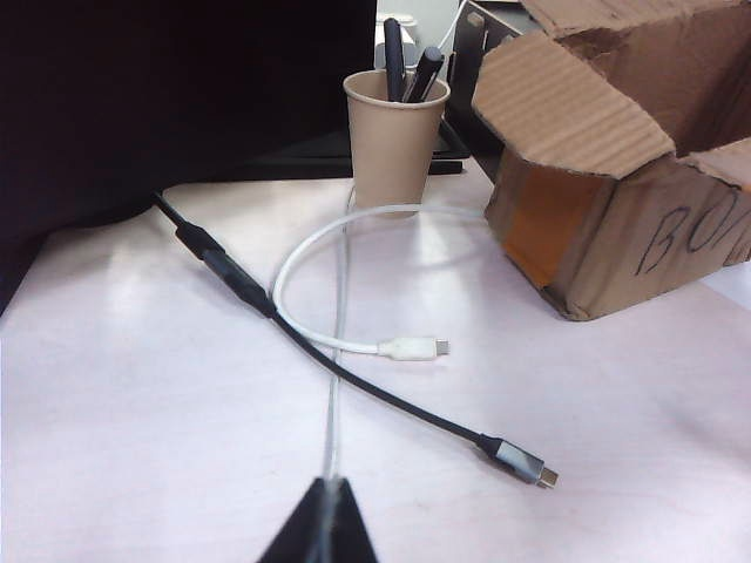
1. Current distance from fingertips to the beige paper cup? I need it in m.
0.299 m.
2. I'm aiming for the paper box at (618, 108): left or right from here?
Right.
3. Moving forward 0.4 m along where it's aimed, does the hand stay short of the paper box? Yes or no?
No.
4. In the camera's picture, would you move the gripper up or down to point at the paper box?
Up.
